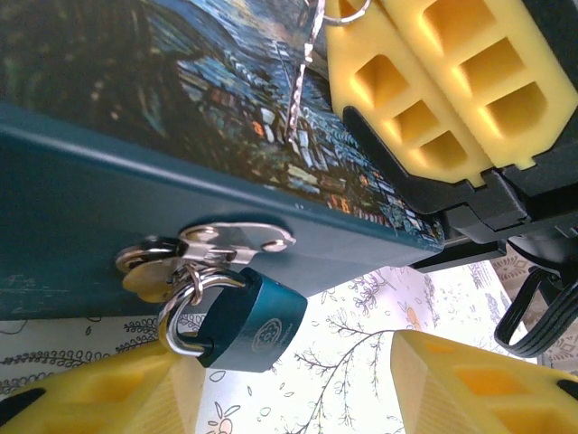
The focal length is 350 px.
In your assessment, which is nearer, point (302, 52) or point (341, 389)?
point (302, 52)

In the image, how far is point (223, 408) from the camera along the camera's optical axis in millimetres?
113

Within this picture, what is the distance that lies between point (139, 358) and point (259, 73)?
0.064 m

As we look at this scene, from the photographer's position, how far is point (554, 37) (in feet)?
0.201

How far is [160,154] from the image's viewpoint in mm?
43

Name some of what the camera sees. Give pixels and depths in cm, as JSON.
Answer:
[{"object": "padlock", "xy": [254, 326], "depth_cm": 7.8}, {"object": "hasp", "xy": [230, 239], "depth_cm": 6.1}, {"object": "box", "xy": [136, 200], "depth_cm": 4.6}, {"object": "key", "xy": [298, 86], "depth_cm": 6.9}]

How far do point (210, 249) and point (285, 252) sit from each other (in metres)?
0.021

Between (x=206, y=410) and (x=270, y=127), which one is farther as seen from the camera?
(x=206, y=410)

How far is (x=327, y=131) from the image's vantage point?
81 mm

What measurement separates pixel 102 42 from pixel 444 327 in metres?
0.304

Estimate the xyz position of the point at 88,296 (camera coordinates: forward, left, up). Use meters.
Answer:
(0.080, 0.047, -0.018)

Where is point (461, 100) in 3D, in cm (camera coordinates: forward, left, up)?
(7.4, -3.6, 2.5)

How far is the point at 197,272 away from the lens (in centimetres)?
6.8

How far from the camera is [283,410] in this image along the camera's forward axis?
0.428 ft

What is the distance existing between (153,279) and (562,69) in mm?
88

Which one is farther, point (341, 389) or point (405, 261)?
point (341, 389)

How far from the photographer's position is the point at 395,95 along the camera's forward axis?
0.081 metres

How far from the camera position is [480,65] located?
7.2cm
